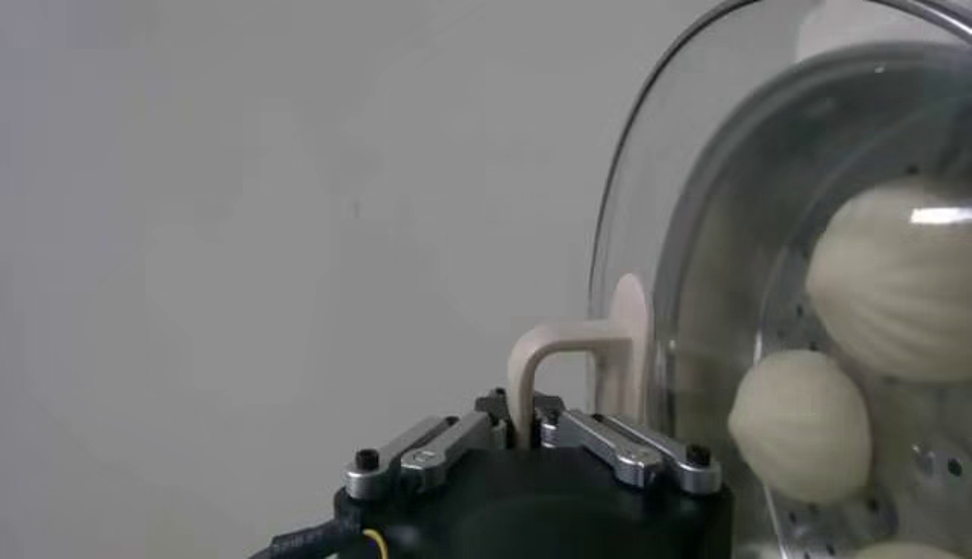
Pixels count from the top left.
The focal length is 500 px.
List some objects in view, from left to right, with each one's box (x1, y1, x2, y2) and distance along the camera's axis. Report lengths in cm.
- white steamed bun: [729, 351, 872, 504]; 24.6 cm
- white steamed bun: [806, 176, 972, 381]; 18.1 cm

